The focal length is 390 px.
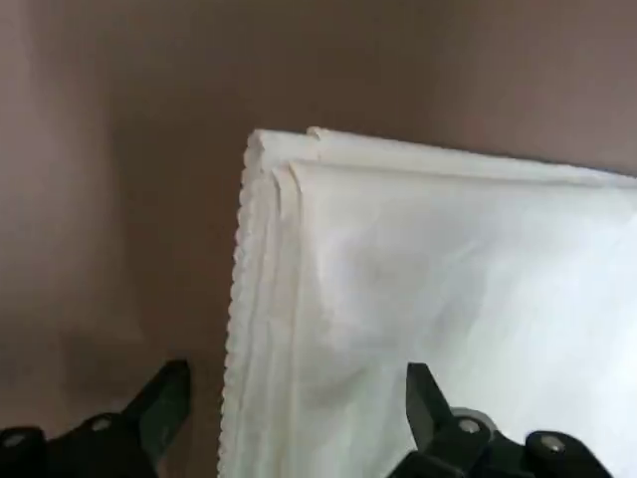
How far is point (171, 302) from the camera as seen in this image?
0.438 ft

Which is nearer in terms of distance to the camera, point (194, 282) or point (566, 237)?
point (194, 282)

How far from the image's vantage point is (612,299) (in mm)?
219

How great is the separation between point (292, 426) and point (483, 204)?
11.8 cm

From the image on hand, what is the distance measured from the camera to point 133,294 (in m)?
0.128

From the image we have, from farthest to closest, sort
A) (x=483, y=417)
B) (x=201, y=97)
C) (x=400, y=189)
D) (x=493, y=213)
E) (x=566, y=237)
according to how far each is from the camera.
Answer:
(x=566, y=237) > (x=493, y=213) > (x=400, y=189) > (x=201, y=97) > (x=483, y=417)

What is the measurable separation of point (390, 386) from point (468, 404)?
51 mm

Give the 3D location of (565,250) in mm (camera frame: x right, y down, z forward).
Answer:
(123, 3, 191)

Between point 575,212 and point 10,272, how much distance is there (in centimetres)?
23.0

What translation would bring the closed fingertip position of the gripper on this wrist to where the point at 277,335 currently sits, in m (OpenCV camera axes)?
(-0.007, -0.018, -0.017)

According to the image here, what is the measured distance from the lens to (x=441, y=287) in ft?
0.537

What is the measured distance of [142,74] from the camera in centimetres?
11.4

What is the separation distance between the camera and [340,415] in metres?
0.151

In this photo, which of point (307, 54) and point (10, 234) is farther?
point (307, 54)

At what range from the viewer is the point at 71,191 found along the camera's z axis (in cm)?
11.3

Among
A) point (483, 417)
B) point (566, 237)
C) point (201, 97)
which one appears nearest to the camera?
point (483, 417)

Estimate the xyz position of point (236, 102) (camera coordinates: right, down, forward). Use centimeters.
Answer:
(-2.8, -4.7, 12.7)

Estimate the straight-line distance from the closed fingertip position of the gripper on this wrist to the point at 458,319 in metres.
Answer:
0.074

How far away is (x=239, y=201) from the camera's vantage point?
5.31 inches

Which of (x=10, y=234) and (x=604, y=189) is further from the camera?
(x=604, y=189)

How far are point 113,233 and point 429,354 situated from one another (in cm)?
13.2

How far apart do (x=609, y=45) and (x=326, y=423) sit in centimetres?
22.9

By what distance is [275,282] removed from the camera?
0.445ft

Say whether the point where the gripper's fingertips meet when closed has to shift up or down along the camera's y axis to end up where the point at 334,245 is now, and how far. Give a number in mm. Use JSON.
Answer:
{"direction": "up", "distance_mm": 50}

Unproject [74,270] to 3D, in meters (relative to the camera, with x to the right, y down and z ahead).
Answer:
(-0.076, 0.008, 0.118)

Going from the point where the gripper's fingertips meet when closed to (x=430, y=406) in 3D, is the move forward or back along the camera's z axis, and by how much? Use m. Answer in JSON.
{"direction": "back", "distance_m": 0.047}

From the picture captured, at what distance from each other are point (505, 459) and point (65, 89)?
15.1cm
